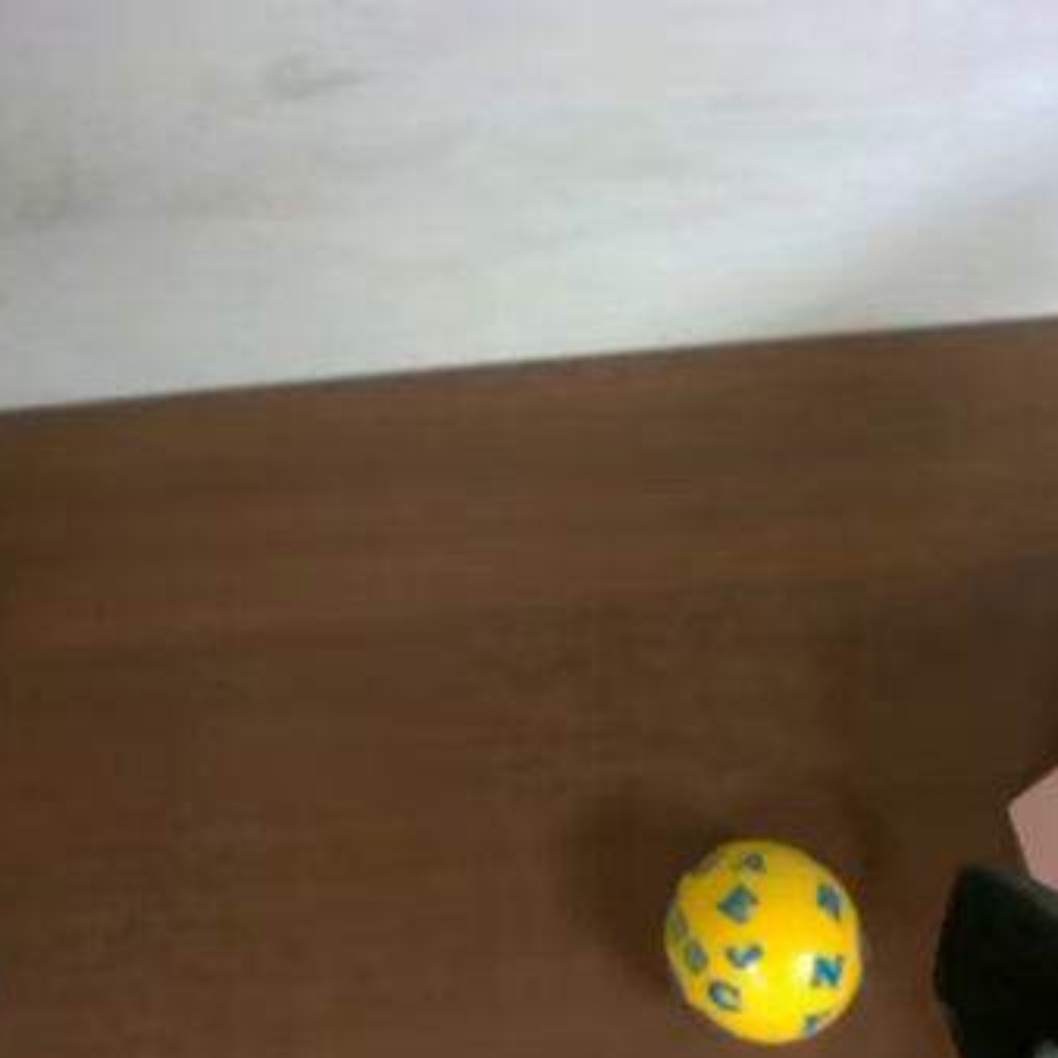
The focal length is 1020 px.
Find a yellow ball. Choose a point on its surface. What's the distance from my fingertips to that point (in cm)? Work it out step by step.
Where the fingertips would meet: pixel (464, 925), depth ~ 9.5 cm
Yellow ball: pixel (762, 934), depth ~ 33.2 cm
Ahead = object depth - fingertip depth = 33.2 - 9.5 = 23.7 cm
Right of the fingertips ~ 9.5 cm
Down from the fingertips ~ 8.7 cm
Distance = sqrt(ahead**2 + right**2 + down**2) = sqrt(23.7**2 + 9.5**2 + 8.7**2) = 27.0 cm
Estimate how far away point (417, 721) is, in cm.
44.6
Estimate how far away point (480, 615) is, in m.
0.473
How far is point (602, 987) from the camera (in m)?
0.383
